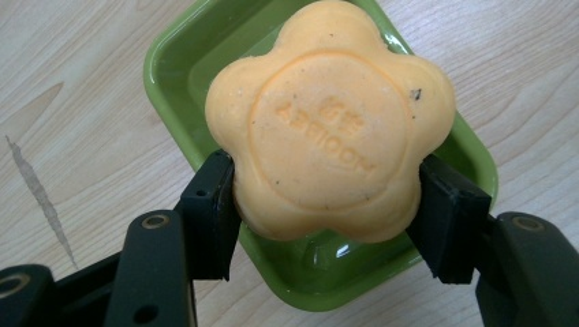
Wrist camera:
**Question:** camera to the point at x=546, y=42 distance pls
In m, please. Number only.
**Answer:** 0.12

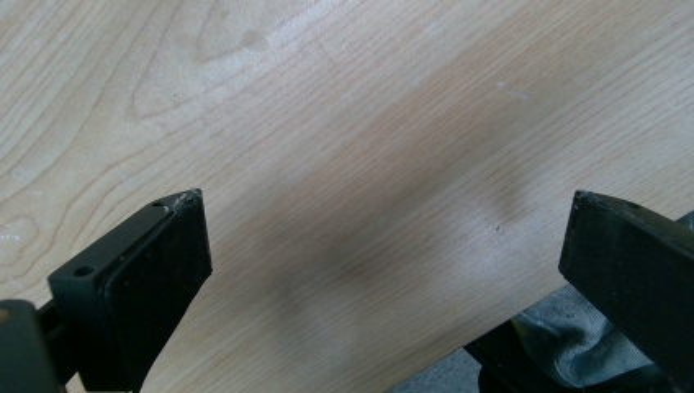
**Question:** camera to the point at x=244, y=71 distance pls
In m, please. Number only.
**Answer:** 0.11

